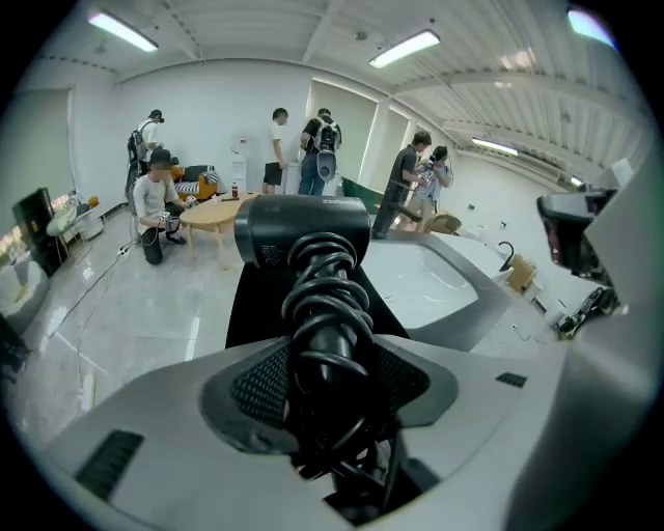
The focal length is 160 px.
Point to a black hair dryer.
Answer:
[301,233]

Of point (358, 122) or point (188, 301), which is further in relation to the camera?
point (358, 122)

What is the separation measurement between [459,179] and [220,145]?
6.656m

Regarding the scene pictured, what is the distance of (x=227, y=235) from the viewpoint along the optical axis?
172.0cm

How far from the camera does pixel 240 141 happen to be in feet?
7.056

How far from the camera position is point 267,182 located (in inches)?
94.78

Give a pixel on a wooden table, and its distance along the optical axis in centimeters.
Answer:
(213, 213), 111.8 centimeters

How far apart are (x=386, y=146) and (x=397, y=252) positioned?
426.4cm

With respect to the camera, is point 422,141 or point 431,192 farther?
point 431,192

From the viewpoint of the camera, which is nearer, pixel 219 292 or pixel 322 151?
pixel 219 292

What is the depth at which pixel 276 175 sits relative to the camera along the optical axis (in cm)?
236.4

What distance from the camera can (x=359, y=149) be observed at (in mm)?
3255

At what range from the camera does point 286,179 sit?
106.33 inches

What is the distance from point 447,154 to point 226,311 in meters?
2.951

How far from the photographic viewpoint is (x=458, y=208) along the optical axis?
4.245 meters

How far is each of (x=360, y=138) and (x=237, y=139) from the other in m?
2.659

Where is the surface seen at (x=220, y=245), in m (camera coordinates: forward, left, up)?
(1.145, 0.906, 0.139)

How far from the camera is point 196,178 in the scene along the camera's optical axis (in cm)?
227.5

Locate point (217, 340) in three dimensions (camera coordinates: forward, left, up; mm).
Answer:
(782, 690, -486)
